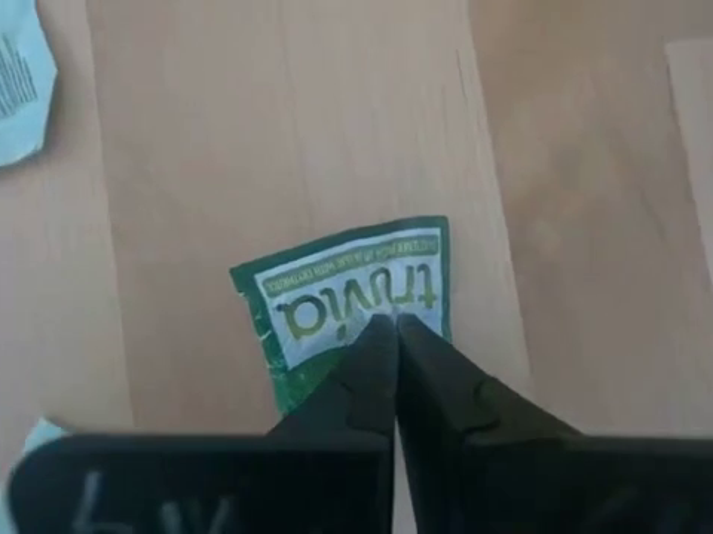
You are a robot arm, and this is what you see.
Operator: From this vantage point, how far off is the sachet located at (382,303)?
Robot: 109 mm
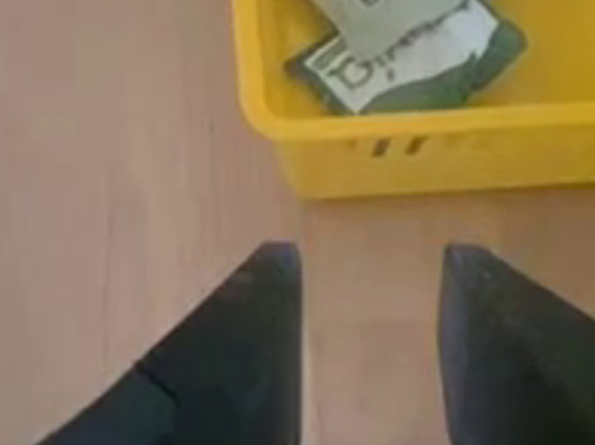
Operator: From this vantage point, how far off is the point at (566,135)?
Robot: 200 mm
